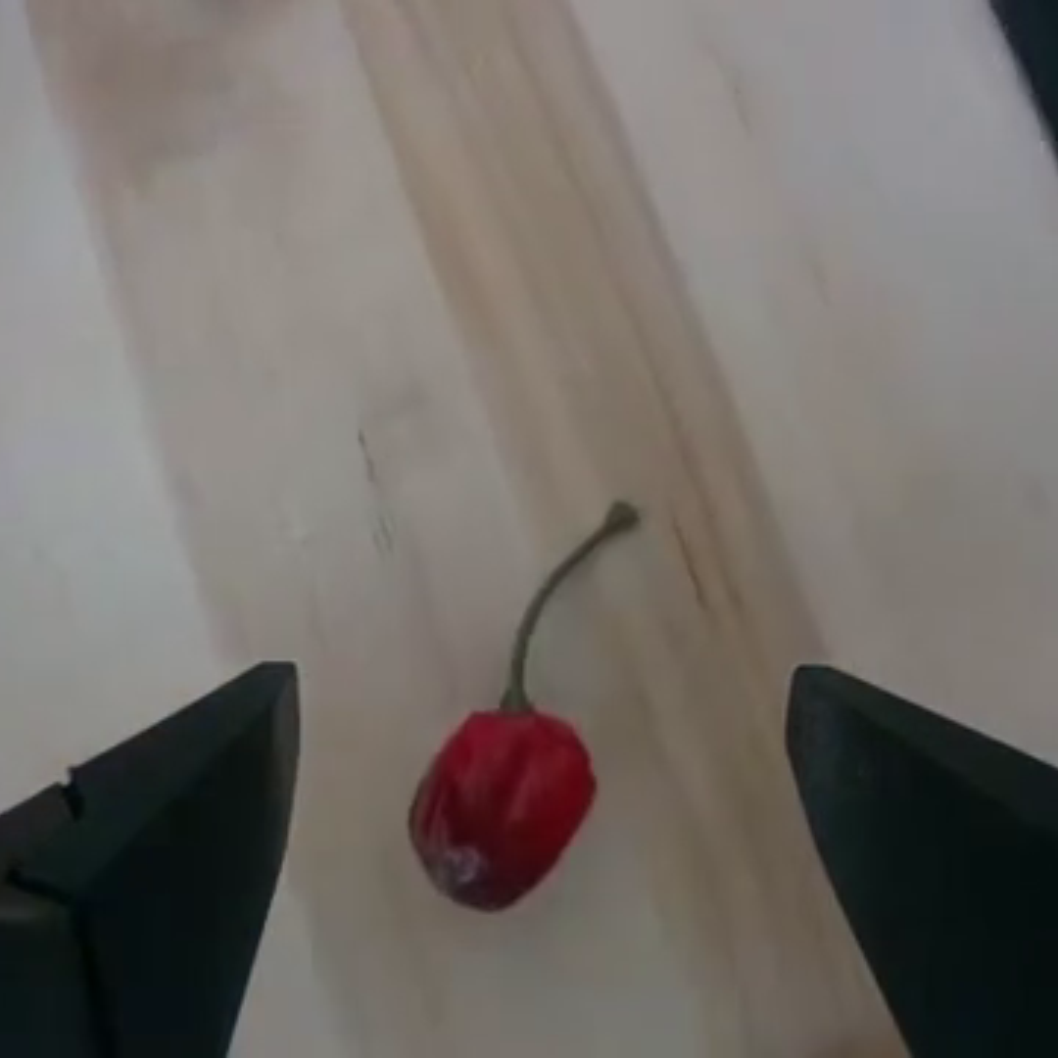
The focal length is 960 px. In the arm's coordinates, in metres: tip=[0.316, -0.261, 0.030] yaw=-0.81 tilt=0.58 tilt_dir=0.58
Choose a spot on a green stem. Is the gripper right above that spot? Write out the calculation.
Green stem: at (618, 518)
Spot straight below the gripper: (535, 708)
Offset right in the picture: about 0.014 m
Offset up in the picture: about 0.026 m
Picture right, in the arm's axes = (cos(yaw), sin(yaw)) = (cos(-0.81), sin(-0.81)) = (0.689, -0.724)
Picture up, in the arm's axes = (-sin(yaw), cos(yaw)) = (0.724, 0.689)
Move = offset right * picture right + offset up * picture up = 0.014 * (0.689, -0.724) + 0.026 * (0.724, 0.689) = (0.028, 0.008) m
Goal = tip + move = (0.316, -0.261) + (0.028, 0.008) = (0.344, -0.253) m
Distance to move = sqrt(0.028^2 + 0.008^2) = 0.029 m
Lined up (within 0.02 m)? 0.029 >= 0.02, so no
